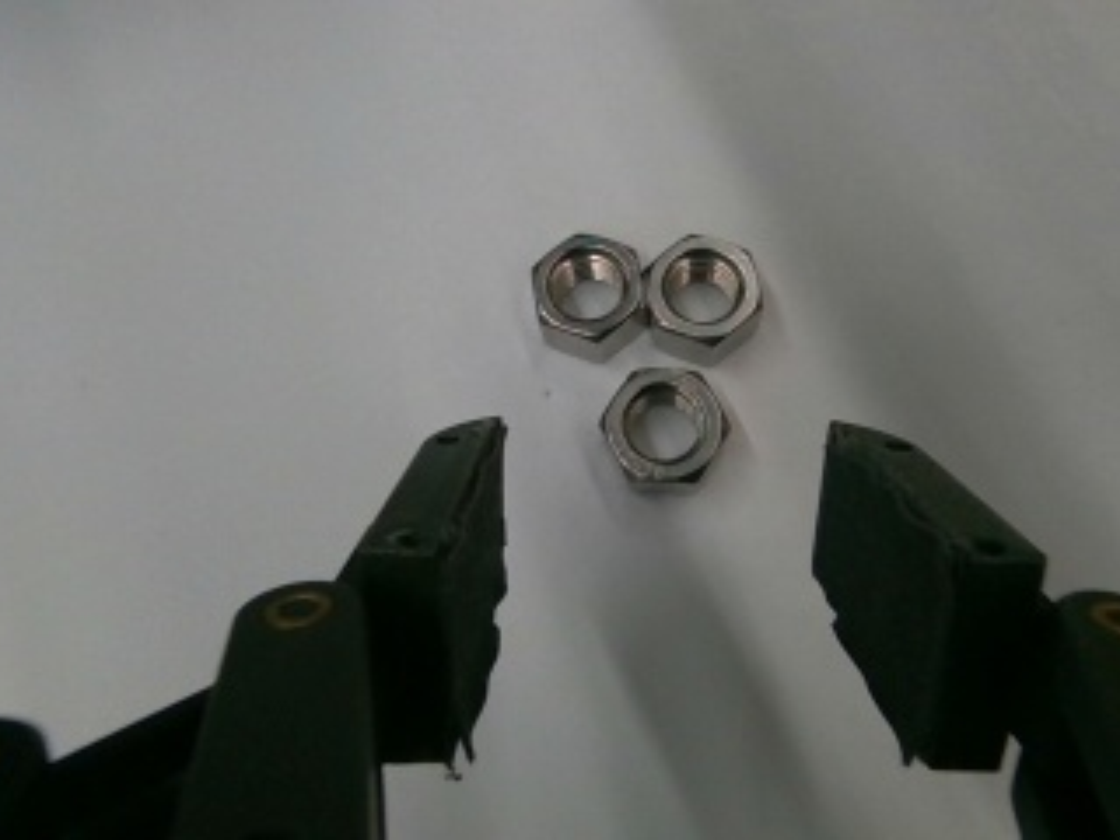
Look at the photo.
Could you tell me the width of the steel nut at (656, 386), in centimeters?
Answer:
I'd estimate 2.3 centimeters.
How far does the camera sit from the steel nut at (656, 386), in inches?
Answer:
Roughly 5.6 inches from the viewpoint.
